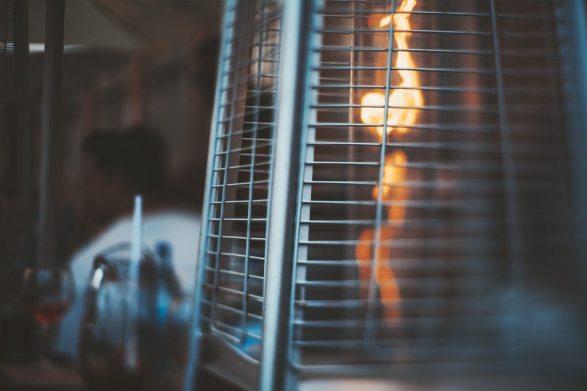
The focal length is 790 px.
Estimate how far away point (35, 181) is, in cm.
137.8
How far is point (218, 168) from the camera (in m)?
1.285
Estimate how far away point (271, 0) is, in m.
1.326
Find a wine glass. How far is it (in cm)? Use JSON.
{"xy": [48, 296], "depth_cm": 140.7}
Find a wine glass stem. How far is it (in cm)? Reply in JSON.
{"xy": [44, 342], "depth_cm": 148.8}
